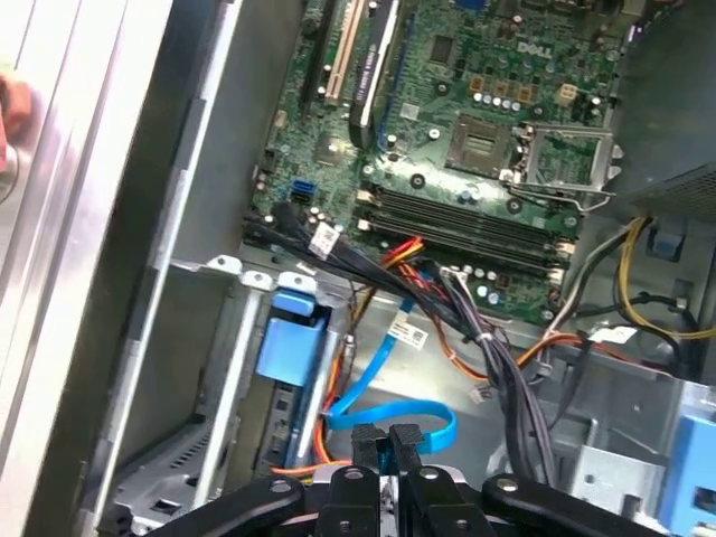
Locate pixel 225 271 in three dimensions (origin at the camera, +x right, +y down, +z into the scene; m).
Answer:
(-0.058, -0.001, 0.199)

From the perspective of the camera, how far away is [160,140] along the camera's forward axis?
186 millimetres

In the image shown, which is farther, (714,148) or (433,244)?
(433,244)

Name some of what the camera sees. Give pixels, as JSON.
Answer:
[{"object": "blue cable", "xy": [385, 412]}]

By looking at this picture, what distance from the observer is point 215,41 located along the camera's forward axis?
7.59 inches

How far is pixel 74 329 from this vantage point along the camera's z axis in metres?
0.368

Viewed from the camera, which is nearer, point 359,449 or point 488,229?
point 359,449

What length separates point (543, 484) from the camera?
10.8 centimetres

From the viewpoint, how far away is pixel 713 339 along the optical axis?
12.01 inches

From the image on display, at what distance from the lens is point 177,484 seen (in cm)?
22.5

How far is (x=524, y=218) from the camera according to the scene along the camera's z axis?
33.4 cm

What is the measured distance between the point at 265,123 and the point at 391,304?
0.548 ft

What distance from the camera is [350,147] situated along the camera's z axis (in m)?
0.342

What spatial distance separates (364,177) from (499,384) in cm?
17.8

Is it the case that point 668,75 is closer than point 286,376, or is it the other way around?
point 286,376

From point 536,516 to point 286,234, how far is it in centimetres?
22.0

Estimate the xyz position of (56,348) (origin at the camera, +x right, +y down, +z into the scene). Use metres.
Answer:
(-0.250, 0.063, 0.368)

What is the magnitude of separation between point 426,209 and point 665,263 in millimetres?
188
